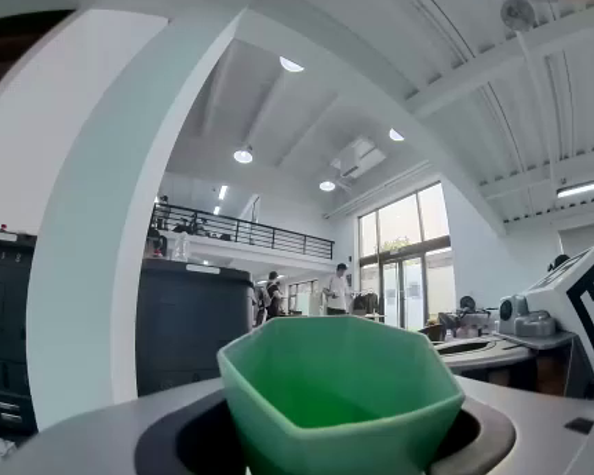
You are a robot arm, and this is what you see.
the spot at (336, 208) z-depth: 717 centimeters
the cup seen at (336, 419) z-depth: 9 centimeters
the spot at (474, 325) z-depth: 278 centimeters
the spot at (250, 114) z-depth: 504 centimeters
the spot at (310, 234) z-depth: 730 centimeters
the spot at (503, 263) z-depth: 288 centimeters
